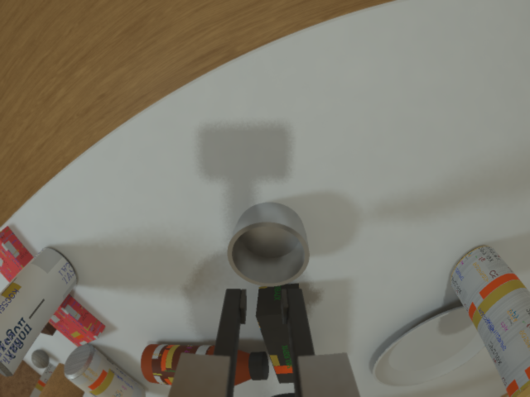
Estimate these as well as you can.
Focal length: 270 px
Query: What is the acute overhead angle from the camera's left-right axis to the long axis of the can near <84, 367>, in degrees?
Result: ~66 deg.
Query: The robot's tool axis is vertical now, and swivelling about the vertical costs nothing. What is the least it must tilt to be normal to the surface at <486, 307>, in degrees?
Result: ~90 deg.
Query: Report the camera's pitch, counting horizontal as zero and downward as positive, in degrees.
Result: ~64 deg.
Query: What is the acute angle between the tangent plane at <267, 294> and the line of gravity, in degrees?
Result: ~0 deg.
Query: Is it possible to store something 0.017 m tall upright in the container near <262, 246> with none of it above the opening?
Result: Yes.
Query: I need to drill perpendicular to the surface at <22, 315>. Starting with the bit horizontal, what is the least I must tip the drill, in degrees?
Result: ~0 deg.
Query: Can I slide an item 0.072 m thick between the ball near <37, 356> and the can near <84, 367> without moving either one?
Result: Yes.
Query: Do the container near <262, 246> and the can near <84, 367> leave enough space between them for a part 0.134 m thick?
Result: Yes.
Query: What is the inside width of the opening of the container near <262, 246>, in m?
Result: ~0.045 m.
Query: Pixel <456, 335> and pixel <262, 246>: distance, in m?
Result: ~0.268 m.
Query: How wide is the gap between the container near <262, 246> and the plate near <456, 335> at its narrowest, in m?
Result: ~0.148 m.
